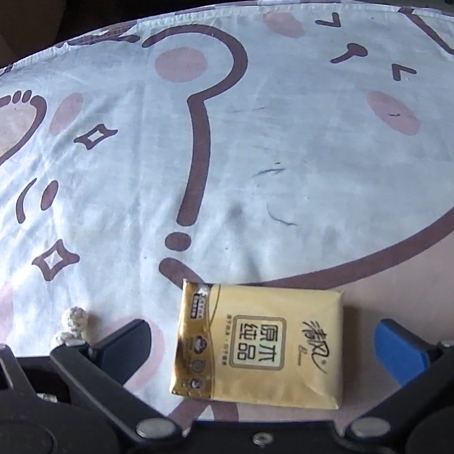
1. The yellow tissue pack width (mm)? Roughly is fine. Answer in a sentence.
I'd put it at 71mm.
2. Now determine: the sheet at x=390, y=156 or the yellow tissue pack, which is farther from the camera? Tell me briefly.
Looks like the sheet.
